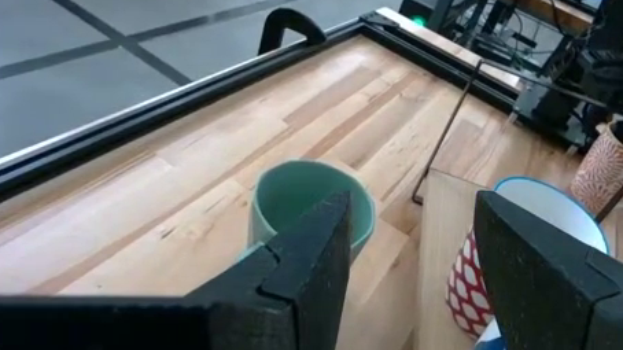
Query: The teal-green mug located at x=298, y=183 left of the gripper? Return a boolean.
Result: True
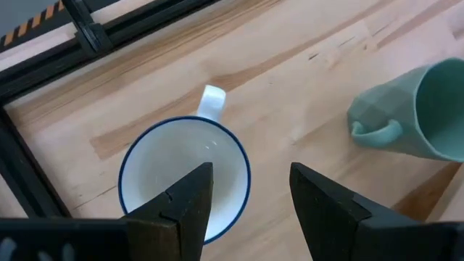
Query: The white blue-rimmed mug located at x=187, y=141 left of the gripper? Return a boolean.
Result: True
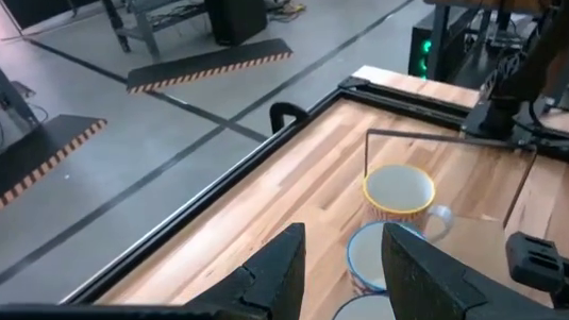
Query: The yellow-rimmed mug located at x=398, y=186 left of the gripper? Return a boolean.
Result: False
